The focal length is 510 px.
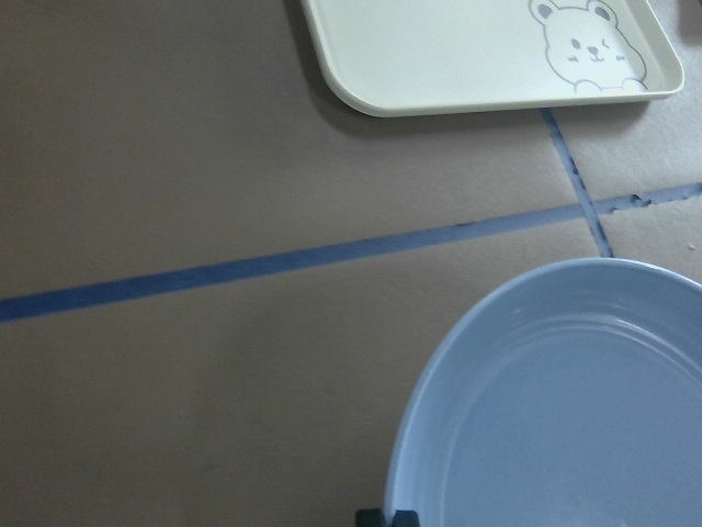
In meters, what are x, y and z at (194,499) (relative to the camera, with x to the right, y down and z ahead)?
(-0.064, 0.094, 0.207)

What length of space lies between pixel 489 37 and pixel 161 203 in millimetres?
254

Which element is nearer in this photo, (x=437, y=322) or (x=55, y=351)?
(x=55, y=351)

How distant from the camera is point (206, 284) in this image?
9.31 inches

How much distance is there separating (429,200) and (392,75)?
84 millimetres

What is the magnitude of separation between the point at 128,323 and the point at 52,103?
0.374 feet

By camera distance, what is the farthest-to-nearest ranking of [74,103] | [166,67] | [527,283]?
1. [166,67]
2. [74,103]
3. [527,283]

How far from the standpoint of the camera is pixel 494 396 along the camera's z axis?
0.204m

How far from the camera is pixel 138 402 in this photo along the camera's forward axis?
0.211 metres

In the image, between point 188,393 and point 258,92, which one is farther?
point 258,92

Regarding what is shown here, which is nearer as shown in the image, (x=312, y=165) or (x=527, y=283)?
(x=527, y=283)

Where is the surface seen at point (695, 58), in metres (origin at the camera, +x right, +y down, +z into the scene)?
(0.300, -0.181, 0.442)

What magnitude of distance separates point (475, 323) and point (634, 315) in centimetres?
7.8

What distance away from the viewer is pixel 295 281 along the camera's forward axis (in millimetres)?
252

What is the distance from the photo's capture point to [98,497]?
0.196m

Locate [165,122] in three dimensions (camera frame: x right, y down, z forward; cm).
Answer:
(-9.4, -7.3, 25.7)

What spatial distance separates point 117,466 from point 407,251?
170 mm

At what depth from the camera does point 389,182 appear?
0.291 metres

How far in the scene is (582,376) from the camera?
0.698ft

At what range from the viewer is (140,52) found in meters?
0.266

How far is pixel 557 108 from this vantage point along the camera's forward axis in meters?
0.360

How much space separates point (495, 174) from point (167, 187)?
0.638 ft

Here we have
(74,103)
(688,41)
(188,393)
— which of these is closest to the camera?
(188,393)
